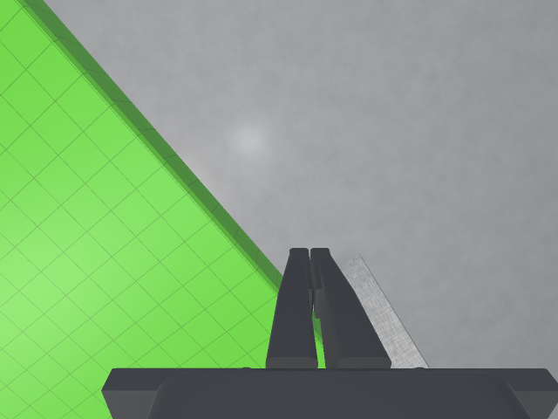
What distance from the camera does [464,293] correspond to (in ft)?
3.442

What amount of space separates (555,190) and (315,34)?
0.828 m

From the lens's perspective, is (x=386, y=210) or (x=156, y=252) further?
(x=386, y=210)

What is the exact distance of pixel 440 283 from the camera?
104.1 cm

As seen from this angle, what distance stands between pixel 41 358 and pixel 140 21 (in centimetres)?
90.5

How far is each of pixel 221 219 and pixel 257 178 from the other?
77.5 centimetres

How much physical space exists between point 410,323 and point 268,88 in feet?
2.802

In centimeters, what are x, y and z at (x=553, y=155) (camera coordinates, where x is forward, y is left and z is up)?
(94.3, -78.3, 15.3)

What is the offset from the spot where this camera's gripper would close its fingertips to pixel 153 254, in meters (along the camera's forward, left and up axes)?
(0.074, 0.085, -0.008)

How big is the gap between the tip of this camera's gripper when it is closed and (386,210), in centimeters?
91.9

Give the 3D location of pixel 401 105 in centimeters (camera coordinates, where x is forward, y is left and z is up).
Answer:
(91.3, -33.9, 28.8)

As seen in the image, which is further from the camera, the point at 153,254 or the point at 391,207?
the point at 391,207

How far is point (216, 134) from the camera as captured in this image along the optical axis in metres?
0.936

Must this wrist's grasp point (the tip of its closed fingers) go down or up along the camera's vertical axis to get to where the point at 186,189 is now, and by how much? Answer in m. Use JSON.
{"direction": "up", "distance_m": 0.030}

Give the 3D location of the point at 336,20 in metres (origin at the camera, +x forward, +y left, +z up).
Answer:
(0.863, -0.149, 0.493)

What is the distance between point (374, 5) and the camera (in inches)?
33.62

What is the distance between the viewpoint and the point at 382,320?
698 millimetres

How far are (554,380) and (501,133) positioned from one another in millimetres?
1062

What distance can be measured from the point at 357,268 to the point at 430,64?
1.940 feet

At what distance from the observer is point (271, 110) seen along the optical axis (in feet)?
3.013

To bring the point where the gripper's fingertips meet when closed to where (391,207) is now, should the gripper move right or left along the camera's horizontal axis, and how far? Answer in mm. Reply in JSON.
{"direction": "right", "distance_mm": 323}

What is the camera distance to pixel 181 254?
0.637 feet

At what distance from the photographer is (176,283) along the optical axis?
0.652ft

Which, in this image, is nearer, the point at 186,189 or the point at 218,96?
the point at 186,189

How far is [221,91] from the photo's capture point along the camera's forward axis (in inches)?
35.72
